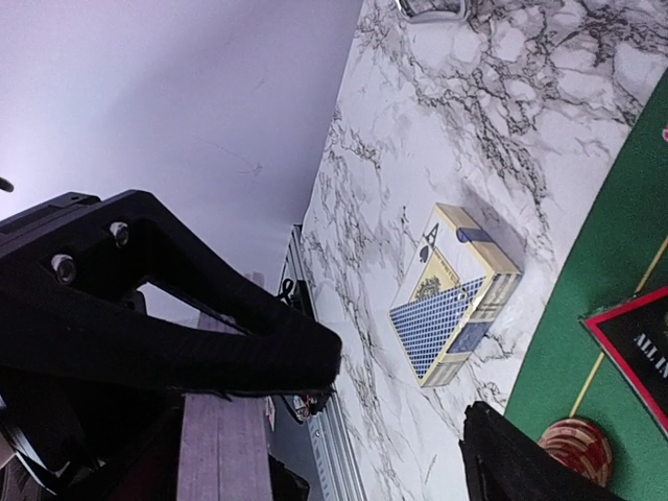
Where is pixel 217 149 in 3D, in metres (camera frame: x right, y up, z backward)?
(-0.163, 0.148, -0.513)

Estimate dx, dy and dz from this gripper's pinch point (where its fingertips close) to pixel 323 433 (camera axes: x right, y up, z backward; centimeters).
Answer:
(-0.4, -18.2, -32.0)

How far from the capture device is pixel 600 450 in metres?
0.093

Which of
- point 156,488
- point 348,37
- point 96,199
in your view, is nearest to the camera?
point 156,488

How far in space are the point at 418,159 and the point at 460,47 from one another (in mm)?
89

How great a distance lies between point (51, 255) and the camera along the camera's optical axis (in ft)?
0.202

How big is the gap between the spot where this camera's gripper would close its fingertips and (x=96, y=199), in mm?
102

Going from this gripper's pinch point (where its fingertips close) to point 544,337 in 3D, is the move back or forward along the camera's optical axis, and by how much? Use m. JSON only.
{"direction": "forward", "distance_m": 0.045}

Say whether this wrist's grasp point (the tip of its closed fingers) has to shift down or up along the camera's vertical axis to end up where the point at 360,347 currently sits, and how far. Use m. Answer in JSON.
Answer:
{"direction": "down", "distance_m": 0.043}

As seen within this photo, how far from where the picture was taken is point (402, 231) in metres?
0.277

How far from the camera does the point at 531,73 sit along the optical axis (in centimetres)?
14.9

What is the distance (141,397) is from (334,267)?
311mm

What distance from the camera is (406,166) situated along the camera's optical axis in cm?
27.5

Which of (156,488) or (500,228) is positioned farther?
(500,228)

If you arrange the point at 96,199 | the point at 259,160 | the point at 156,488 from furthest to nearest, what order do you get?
1. the point at 259,160
2. the point at 96,199
3. the point at 156,488

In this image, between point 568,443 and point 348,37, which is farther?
point 348,37

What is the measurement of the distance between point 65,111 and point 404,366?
547mm

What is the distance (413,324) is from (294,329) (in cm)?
15.2

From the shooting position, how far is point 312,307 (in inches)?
19.44

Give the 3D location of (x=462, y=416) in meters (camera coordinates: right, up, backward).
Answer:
(0.081, -0.100, -0.186)

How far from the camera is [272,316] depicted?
81 millimetres

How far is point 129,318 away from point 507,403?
0.170 metres

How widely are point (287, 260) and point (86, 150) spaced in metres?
0.401

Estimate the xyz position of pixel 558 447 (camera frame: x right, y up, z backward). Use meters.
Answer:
(0.092, -0.078, -0.106)

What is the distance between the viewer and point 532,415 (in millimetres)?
136

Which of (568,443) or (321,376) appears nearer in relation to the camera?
(321,376)

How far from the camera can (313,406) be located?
1.441 ft
